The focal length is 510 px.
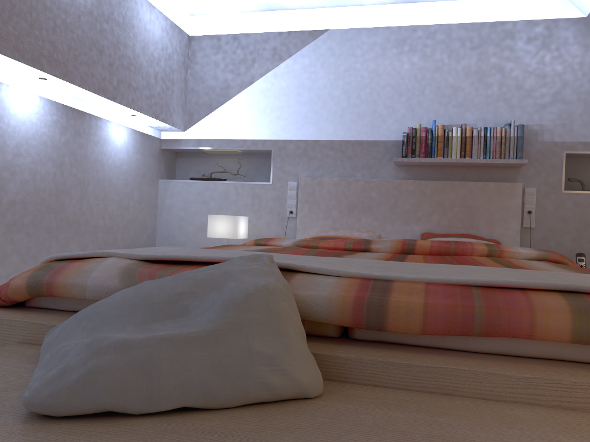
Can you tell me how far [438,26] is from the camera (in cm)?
392

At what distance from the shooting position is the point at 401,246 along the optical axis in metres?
2.84

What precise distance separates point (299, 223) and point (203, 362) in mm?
3229

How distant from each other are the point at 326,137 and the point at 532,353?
3.22 metres

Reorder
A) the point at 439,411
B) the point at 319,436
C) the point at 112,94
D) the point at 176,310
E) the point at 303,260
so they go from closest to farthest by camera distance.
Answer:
the point at 319,436
the point at 439,411
the point at 176,310
the point at 303,260
the point at 112,94

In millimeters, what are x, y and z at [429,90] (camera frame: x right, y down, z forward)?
(1033, -1006, 3923)

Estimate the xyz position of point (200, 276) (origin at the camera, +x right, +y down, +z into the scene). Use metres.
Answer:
(-0.19, 0.11, 1.03)

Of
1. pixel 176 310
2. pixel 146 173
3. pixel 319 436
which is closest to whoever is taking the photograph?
pixel 319 436

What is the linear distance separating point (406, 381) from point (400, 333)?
145 millimetres

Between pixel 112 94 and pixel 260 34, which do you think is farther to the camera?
pixel 260 34

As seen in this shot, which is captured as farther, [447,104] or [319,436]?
[447,104]

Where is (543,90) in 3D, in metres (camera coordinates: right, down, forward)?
(1.81, -0.95, 3.73)

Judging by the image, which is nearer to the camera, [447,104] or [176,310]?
[176,310]

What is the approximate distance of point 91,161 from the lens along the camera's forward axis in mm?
3544

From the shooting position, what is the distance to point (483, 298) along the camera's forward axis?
1082 millimetres

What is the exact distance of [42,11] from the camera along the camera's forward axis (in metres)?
2.74

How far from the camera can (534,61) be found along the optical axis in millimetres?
3748

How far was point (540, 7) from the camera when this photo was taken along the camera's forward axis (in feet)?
12.3

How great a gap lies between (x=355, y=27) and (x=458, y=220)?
5.69 ft

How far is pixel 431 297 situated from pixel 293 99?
3304 millimetres

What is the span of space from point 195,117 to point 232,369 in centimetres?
380

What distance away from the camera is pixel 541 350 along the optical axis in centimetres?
104

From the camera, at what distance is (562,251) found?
145 inches
